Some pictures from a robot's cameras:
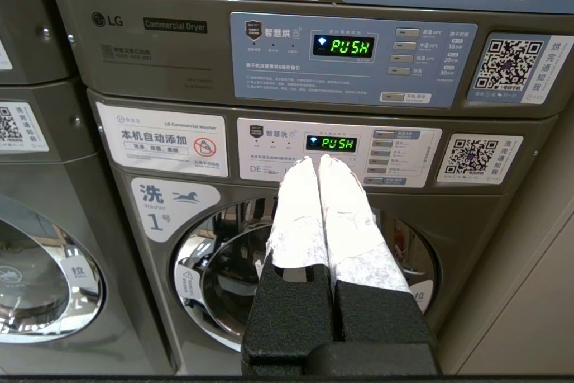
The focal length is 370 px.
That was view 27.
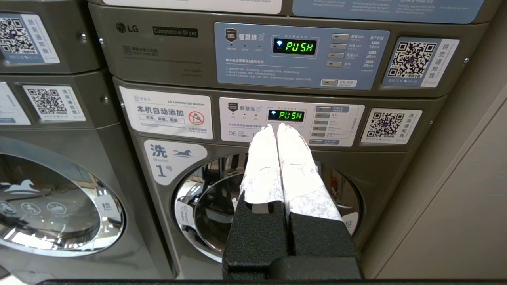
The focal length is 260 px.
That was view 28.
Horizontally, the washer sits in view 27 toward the left.
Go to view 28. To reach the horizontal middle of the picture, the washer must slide right.
